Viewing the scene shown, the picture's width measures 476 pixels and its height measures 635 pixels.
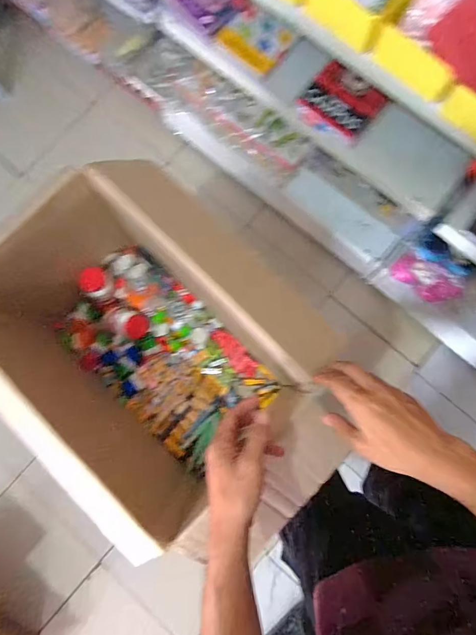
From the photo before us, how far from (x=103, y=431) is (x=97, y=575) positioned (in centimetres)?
79.8

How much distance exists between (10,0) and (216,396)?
63.78 inches

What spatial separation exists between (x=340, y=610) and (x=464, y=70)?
2.733 ft

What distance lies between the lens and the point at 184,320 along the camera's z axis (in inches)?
31.66

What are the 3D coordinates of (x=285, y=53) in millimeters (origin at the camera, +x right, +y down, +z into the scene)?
(119, -666, 927)

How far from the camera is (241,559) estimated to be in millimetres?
370

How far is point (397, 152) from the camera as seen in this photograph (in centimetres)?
87.4

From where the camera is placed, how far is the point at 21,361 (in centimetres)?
62.8

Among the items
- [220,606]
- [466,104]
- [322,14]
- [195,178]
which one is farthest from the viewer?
[195,178]

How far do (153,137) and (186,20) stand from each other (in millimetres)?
511

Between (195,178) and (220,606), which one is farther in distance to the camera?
(195,178)

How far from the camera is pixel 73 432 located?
723 mm

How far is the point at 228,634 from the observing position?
34.2cm

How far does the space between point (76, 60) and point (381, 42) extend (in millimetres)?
1127

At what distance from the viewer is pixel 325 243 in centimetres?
129.2

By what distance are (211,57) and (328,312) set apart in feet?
2.778

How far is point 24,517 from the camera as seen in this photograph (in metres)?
1.209

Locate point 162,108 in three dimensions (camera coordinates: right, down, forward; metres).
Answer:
(-0.278, -0.767, 1.343)

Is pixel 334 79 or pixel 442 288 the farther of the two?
pixel 442 288

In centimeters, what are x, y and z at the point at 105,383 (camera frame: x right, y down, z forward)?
(-29.4, 14.7, 79.9)

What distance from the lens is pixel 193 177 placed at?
4.538 ft

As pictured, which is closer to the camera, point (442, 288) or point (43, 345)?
point (43, 345)

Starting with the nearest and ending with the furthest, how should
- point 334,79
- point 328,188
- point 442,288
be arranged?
point 334,79, point 442,288, point 328,188
